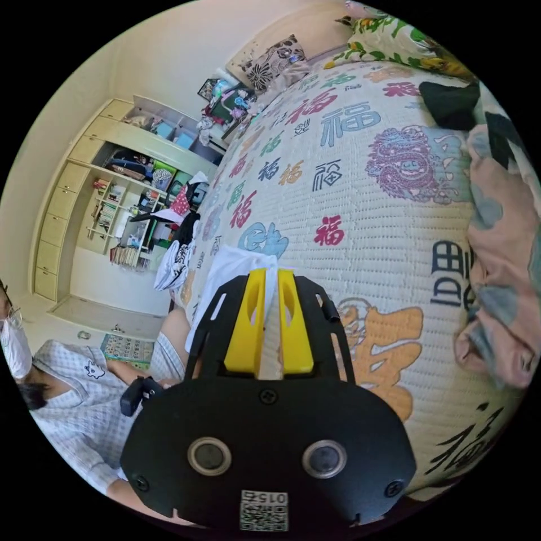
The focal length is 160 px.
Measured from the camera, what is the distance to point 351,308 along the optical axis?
146 millimetres

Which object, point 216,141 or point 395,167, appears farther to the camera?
point 216,141

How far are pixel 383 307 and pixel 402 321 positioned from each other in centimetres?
2.2

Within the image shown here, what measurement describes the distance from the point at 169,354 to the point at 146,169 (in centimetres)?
253.6

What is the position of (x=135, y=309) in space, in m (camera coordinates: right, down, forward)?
(-2.355, 0.623, 2.152)

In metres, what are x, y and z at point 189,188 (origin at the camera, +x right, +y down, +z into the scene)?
(-0.656, -0.695, 1.090)

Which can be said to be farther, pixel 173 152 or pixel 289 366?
pixel 173 152

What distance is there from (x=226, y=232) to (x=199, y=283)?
19.9 cm

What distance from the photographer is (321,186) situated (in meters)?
0.212

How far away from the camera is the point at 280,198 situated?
0.280 metres

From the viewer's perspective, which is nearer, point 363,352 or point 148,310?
point 363,352

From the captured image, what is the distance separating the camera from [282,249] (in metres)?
0.245

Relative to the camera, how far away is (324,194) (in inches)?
8.11

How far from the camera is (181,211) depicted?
1140mm

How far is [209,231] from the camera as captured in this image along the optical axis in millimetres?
555

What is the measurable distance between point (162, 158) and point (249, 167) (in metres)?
2.252

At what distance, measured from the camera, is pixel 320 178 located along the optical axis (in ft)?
0.710

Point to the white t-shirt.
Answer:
(234, 262)
